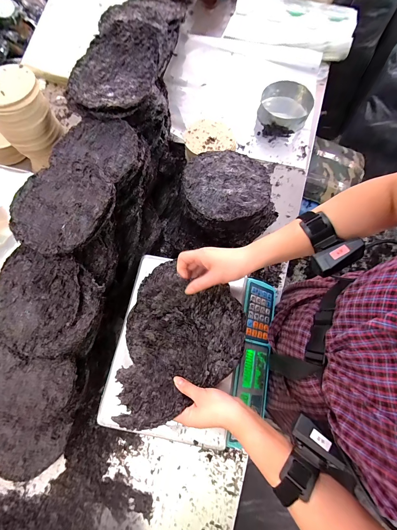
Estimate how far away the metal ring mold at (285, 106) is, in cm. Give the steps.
Edges: (259, 106), (313, 106)
Real span ≈ 19.1 cm
Apparent span = 313 − 259 = 54 px
Focal length ≈ 240 px
Distance = focal length × real span / apparent span = 240 × 19.1 / 54 = 84.9 cm
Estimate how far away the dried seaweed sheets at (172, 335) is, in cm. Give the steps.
Edges: (166, 261), (166, 422)
Real span ≈ 26.9 cm
Apparent span = 422 − 261 = 161 px
Distance = focal length × real span / apparent span = 240 × 26.9 / 161 = 40.1 cm
